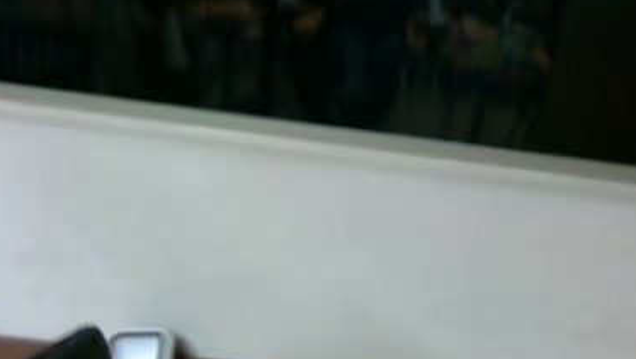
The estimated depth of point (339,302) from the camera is 30.6 inches.
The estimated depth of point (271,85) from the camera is 31.2 inches.
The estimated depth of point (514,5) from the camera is 27.1 inches.
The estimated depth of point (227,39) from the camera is 30.7 inches.
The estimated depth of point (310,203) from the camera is 27.9 inches.
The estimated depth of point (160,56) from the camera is 31.8 inches.
